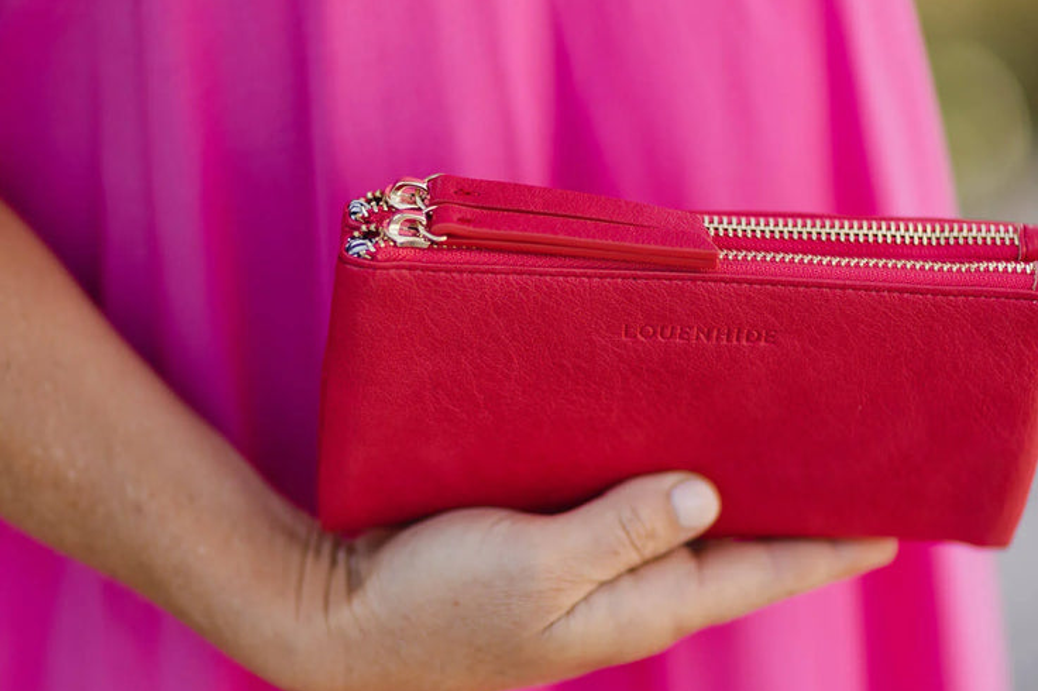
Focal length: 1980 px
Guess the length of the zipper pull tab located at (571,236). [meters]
around 0.08 m
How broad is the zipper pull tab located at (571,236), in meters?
around 0.01 m
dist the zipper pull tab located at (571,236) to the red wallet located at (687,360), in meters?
around 0.05 m
